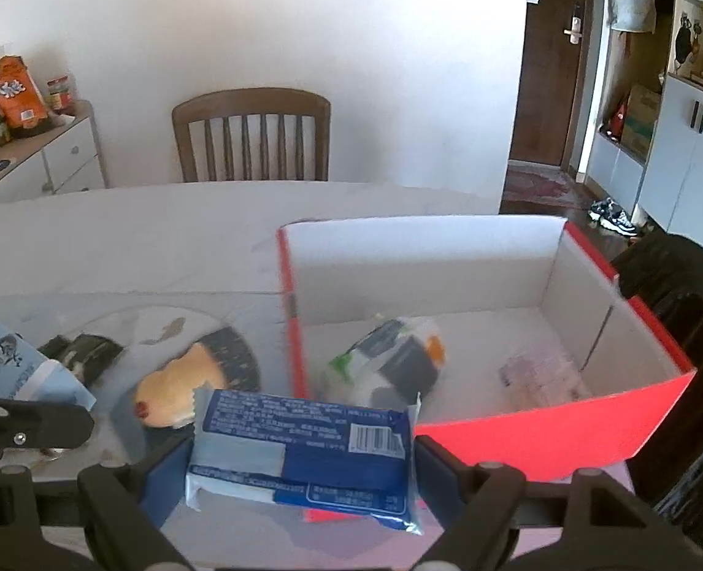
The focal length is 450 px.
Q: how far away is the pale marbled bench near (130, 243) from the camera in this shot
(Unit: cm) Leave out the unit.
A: 55.0
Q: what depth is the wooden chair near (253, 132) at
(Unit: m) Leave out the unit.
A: 1.221
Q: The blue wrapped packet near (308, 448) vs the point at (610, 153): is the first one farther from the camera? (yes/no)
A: No
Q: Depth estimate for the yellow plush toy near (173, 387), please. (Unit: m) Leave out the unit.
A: 0.299
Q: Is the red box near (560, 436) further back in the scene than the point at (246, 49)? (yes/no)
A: No
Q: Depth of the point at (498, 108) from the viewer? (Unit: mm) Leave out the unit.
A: 1278
